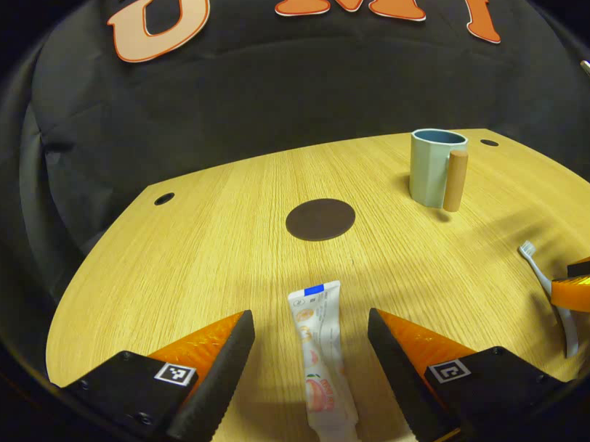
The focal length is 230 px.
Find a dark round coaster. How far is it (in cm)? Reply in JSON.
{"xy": [320, 218], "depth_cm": 32.6}
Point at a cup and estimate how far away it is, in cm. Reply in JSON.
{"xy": [434, 142], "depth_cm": 24.8}
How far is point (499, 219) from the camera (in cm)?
25.1
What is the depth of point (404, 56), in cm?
42.1
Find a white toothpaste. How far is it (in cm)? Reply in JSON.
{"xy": [314, 302], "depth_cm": 19.2}
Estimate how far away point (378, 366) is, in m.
0.14
